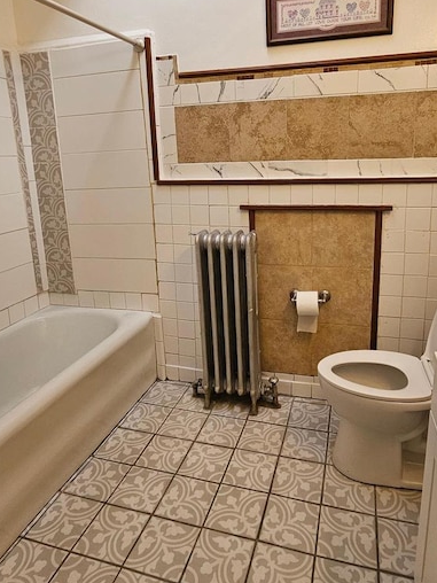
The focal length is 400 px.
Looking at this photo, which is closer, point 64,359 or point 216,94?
point 216,94

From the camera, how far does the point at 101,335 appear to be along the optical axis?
2.28m

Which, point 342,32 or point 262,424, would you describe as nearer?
point 342,32

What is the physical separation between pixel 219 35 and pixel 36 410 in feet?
5.61

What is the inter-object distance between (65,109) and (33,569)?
1.93 metres

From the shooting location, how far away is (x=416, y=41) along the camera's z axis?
1472mm

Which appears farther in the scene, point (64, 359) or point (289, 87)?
point (64, 359)

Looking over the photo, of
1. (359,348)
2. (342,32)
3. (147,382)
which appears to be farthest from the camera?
(147,382)

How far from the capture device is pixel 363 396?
1.45 metres

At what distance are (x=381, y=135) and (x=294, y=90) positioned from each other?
17.0 inches

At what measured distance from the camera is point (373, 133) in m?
1.63

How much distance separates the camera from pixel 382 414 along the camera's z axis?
146 cm

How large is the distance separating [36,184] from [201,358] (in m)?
1.33

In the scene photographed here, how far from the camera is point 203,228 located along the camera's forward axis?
2.01m

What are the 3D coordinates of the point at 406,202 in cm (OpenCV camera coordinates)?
(83, -39, 167)

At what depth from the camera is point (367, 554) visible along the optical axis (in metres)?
1.36

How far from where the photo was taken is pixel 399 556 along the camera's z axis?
1.35 metres

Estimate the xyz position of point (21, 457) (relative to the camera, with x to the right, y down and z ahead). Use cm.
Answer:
(-67, 56, 152)

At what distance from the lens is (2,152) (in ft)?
6.88

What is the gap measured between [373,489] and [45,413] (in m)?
1.26

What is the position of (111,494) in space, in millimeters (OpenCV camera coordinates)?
(-397, 759, 1680)

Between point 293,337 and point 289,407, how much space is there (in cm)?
35

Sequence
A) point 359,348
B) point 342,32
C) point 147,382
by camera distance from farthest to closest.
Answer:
1. point 147,382
2. point 359,348
3. point 342,32
